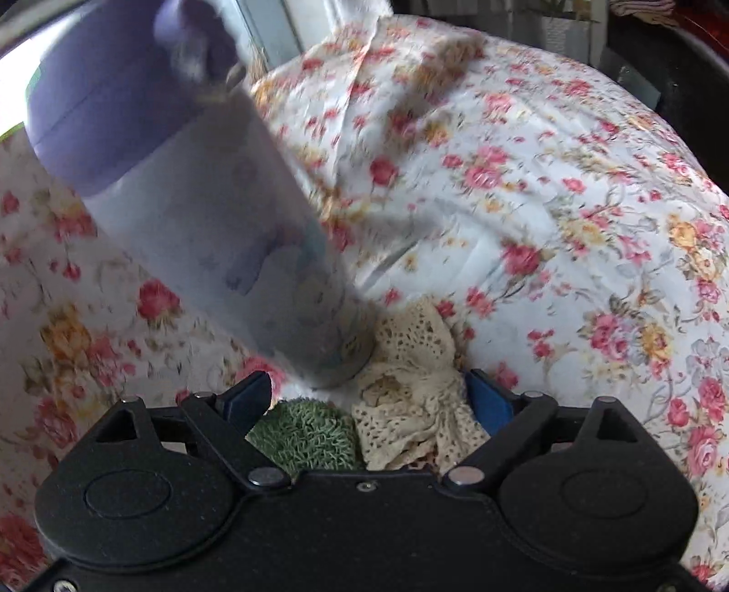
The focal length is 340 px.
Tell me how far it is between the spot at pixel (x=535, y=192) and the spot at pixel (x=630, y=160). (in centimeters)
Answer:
10.9cm
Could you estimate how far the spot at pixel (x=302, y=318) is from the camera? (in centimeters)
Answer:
12.2cm
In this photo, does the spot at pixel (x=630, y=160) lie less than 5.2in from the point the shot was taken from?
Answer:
no
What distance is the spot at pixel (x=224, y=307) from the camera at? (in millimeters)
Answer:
103mm
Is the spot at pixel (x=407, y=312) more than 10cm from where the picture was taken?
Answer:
yes
